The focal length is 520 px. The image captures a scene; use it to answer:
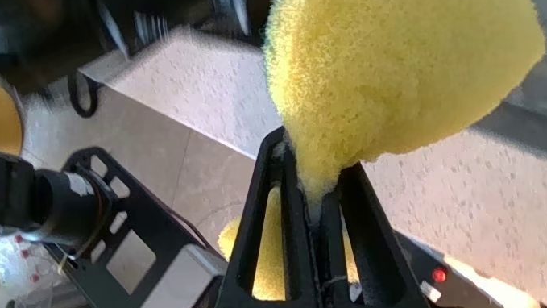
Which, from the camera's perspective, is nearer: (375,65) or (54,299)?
(375,65)

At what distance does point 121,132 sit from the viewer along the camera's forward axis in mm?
1948

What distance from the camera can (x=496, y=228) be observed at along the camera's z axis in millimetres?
395

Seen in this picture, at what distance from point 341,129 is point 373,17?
21 mm

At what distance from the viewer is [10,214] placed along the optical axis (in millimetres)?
518

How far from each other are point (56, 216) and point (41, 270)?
1.570m

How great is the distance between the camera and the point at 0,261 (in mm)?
2099

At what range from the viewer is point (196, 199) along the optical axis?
1750 mm

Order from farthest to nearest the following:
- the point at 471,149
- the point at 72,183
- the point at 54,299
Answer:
the point at 54,299 > the point at 72,183 > the point at 471,149

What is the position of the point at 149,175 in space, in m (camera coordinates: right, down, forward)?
(-0.453, 0.077, 1.872)

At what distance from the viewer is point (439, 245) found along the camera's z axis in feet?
1.380

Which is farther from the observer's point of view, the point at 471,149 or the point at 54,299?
the point at 54,299

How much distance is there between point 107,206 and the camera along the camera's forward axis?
63.6cm

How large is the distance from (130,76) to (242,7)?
1.198 ft

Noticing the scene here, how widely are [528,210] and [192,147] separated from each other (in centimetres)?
144.7

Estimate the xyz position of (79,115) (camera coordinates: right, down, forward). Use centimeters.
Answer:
(-78.8, -15.6, 207.8)

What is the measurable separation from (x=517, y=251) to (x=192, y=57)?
0.361 m

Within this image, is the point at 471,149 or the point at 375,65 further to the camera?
the point at 471,149

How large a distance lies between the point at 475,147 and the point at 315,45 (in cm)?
33.6

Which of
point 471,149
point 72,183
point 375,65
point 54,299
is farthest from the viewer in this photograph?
point 54,299

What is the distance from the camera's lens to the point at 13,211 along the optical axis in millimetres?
523

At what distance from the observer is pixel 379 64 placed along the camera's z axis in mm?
97

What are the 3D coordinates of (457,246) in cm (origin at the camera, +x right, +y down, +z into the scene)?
(14.5, 7.3, 41.3)
